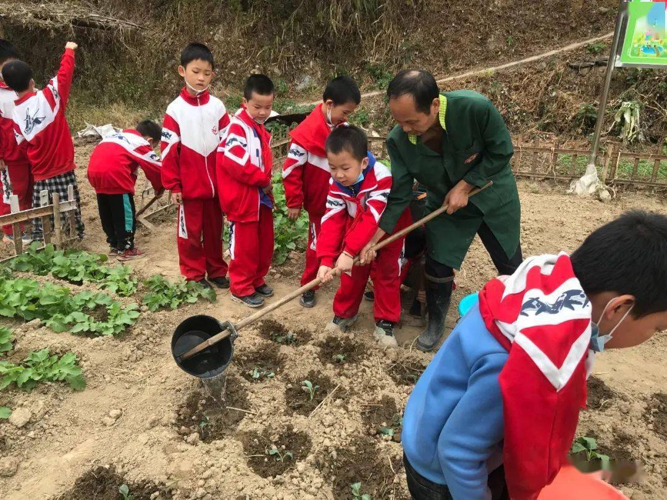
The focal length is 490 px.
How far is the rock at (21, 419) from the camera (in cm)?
281.2
